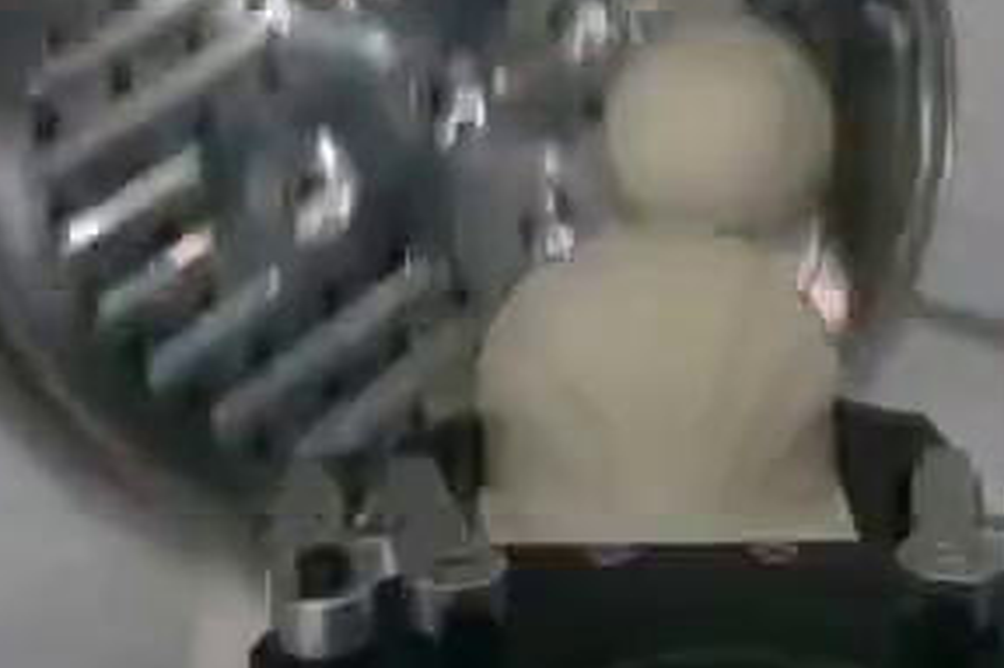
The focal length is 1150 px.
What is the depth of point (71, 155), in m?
0.343
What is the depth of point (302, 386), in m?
0.347
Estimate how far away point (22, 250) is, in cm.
33.0
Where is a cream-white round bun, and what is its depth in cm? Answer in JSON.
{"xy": [722, 117], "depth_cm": 35.1}
